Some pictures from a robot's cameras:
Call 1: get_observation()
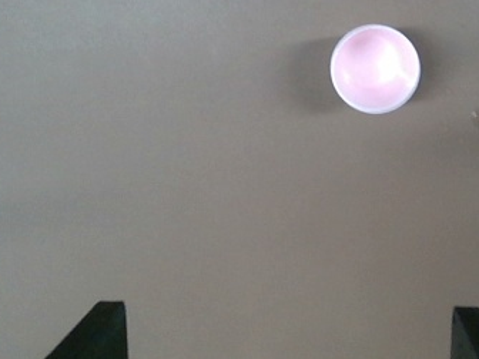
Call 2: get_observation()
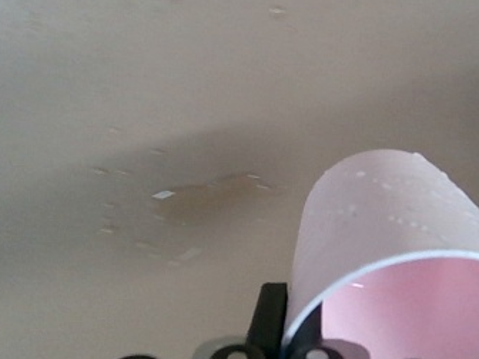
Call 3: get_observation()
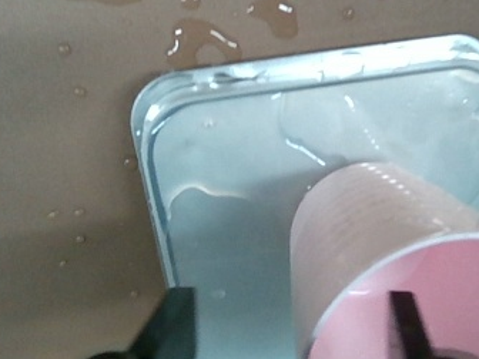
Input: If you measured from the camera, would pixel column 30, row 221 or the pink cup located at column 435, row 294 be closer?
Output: pink cup located at column 435, row 294
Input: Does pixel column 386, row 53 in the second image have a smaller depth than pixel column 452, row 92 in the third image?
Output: No
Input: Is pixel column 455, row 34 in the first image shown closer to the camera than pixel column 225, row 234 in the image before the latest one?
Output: No
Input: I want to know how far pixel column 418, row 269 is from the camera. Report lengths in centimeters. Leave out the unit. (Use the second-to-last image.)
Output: 21.0
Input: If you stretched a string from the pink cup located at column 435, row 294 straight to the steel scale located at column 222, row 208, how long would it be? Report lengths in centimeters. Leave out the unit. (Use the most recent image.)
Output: 8.5
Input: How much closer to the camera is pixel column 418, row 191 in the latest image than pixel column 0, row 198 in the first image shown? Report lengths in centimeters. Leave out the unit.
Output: 49.0
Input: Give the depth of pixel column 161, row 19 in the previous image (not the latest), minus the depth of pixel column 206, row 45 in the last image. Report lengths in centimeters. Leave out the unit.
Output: 8.9
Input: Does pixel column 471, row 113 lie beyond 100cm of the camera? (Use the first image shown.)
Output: No
